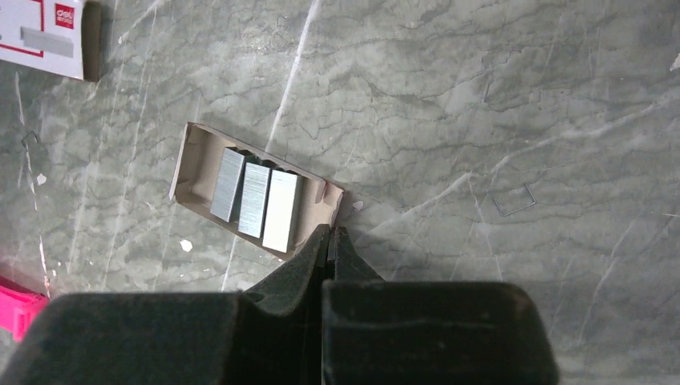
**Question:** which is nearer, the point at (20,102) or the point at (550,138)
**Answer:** It looks like the point at (550,138) is nearer.

